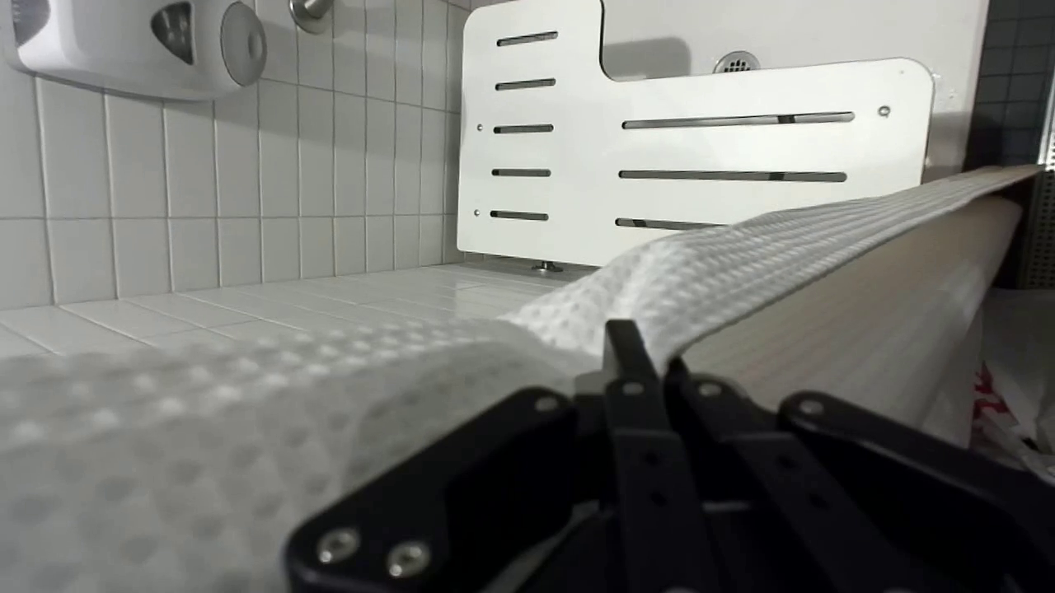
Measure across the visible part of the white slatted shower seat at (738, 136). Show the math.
Actual span ≈ 88.5 cm
Endpoints: (462, 128), (924, 143)
Span in the image = √((924 - 462)² + (143 - 128)²) = 462 px
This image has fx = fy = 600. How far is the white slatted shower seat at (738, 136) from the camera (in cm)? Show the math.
Depth = focal length × actual span / span in the image = 600 × 88.5 / 462 = 114.9 cm
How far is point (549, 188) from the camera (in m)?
1.250
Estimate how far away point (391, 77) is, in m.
1.219
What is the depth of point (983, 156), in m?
1.227
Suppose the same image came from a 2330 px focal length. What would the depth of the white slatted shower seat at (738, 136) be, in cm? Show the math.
Depth = focal length × actual span / span in the image = 2330 × 88.5 / 462 = 446.3 cm
